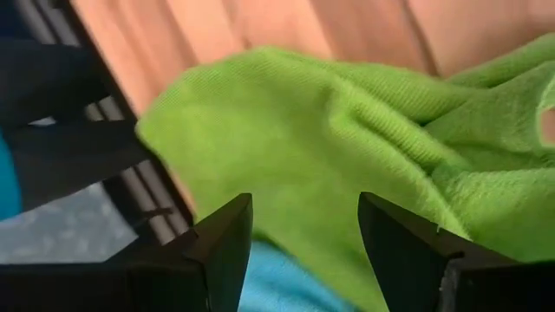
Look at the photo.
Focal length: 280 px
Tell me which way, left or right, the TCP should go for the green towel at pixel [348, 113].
Right

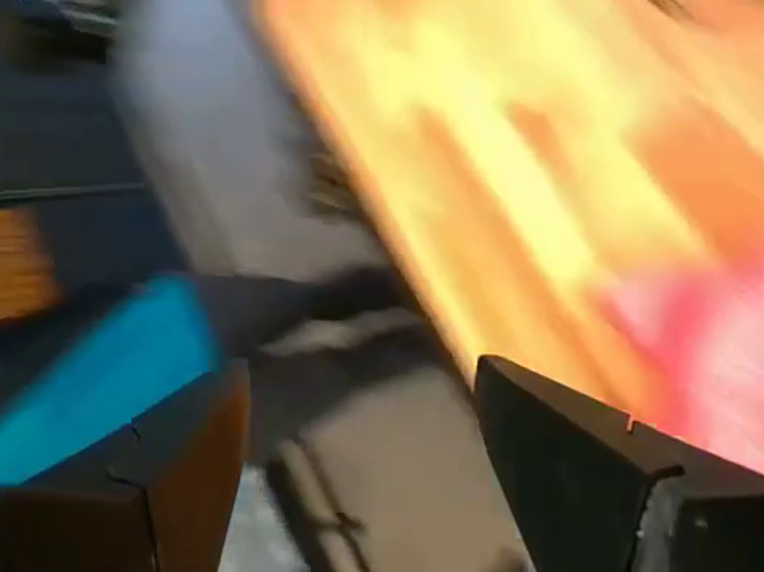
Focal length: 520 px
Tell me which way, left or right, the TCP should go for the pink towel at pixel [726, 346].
Right

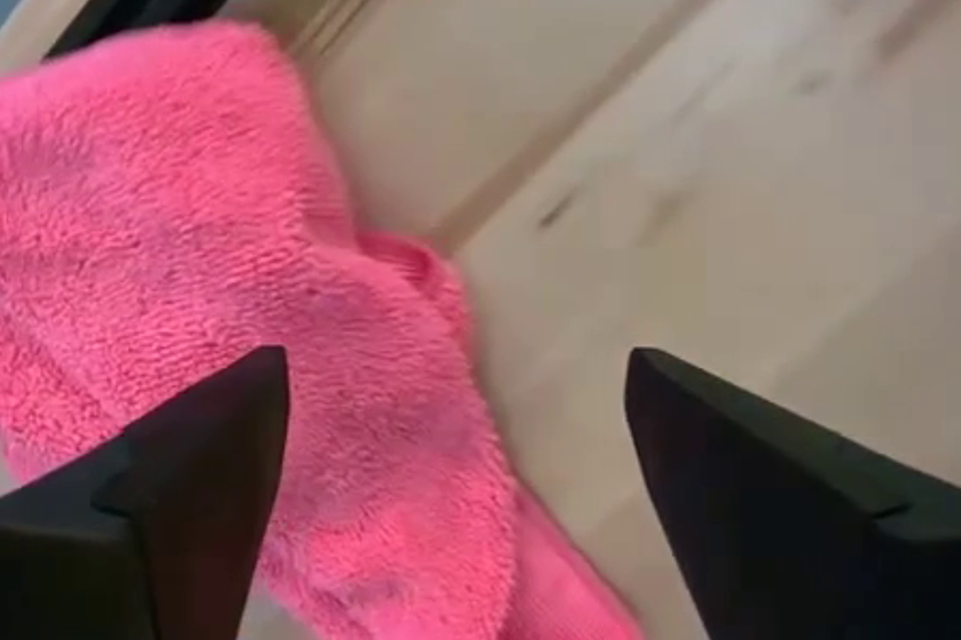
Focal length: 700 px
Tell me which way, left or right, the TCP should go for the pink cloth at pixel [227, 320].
Left

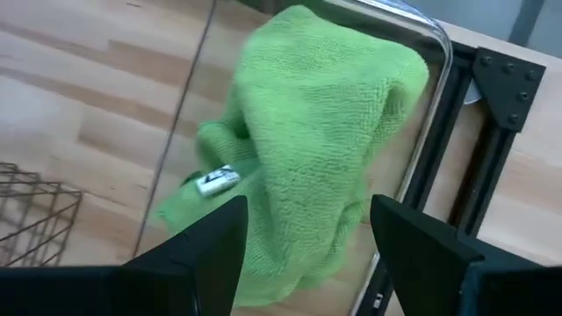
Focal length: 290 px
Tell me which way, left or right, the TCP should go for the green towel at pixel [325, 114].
Right

